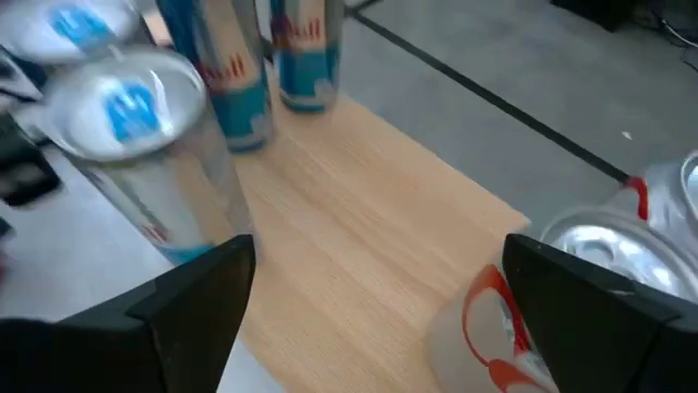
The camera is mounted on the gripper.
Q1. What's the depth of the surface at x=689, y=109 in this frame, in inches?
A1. 70.6 inches

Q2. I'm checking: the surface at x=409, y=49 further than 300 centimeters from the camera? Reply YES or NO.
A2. NO

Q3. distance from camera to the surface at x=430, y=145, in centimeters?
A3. 157.5 centimeters

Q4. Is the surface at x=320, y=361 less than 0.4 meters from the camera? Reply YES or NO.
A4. YES

